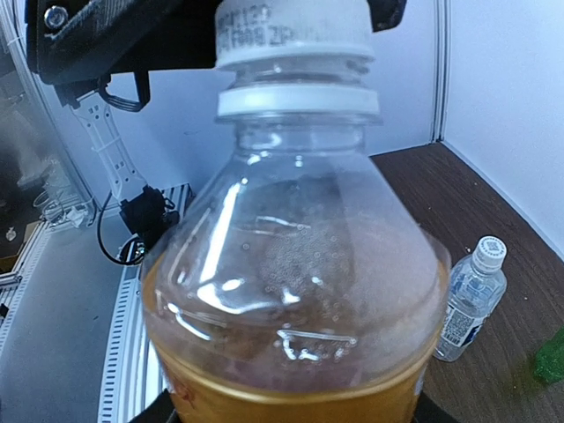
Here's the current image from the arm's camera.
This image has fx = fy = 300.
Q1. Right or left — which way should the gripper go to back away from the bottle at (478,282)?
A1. left

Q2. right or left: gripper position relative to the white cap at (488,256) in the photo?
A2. left

